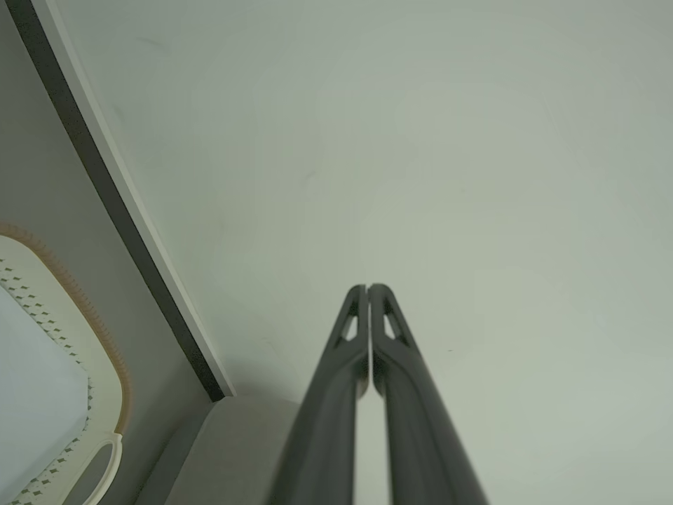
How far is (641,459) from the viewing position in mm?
818

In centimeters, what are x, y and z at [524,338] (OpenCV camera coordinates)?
(38.8, 17.7, 67.0)

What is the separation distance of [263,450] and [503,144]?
64.6cm

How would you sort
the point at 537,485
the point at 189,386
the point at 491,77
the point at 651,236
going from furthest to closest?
the point at 537,485
the point at 189,386
the point at 651,236
the point at 491,77

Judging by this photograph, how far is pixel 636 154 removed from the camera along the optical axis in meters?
0.474

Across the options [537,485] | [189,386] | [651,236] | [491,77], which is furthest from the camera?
[537,485]

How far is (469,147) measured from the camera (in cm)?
50.4

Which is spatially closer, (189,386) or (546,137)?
(546,137)

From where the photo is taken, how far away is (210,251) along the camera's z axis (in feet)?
2.141

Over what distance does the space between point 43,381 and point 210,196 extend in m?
0.340

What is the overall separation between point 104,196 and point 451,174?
1.941 feet

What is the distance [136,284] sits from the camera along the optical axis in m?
0.684

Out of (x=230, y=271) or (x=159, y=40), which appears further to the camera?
(x=230, y=271)

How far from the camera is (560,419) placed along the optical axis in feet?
2.554

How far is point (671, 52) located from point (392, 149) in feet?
1.273

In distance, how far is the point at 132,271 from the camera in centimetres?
67.7

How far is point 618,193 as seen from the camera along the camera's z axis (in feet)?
1.659

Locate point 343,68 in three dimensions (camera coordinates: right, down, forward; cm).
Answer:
(1.0, -25.0, 47.3)

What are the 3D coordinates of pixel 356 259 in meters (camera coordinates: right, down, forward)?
(0.037, 0.012, 0.624)

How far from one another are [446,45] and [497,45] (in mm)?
66

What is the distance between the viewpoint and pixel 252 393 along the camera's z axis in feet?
2.812

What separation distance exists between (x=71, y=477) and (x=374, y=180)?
0.544 m

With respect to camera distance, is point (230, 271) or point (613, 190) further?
point (230, 271)
